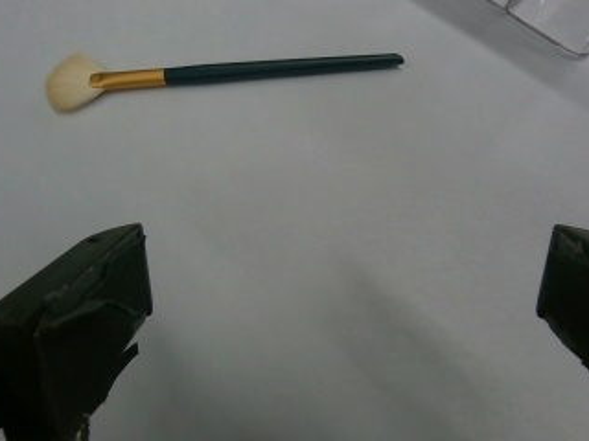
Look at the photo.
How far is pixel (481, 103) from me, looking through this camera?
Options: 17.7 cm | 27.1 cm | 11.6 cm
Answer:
17.7 cm
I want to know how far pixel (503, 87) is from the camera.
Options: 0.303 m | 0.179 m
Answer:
0.179 m
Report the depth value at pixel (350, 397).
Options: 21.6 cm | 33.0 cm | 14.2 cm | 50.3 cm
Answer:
14.2 cm
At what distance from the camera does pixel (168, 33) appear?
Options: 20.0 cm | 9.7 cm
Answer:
20.0 cm
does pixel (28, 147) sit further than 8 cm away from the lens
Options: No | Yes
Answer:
Yes
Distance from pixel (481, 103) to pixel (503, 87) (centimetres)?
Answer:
1.4 cm
